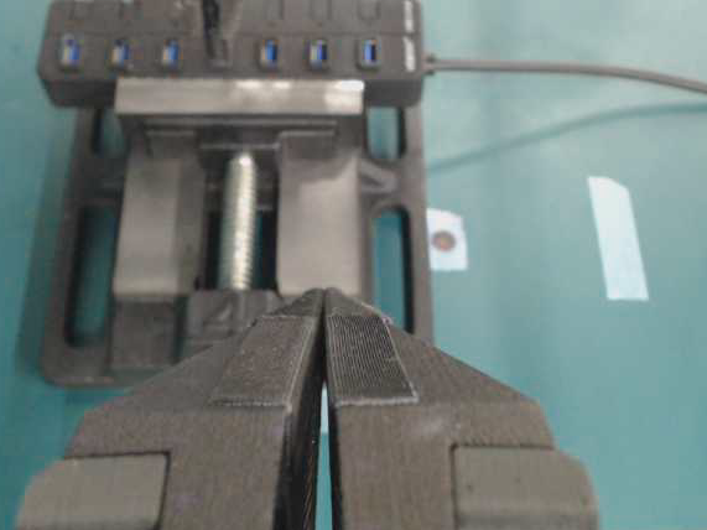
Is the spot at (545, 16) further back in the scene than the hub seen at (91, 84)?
yes
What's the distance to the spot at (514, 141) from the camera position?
0.376 m
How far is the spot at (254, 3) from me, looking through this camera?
0.330 m
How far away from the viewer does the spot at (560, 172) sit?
0.369 m
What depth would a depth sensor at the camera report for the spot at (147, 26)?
0.325 m
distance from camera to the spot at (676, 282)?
0.347 m
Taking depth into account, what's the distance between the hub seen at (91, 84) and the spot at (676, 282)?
0.262 m
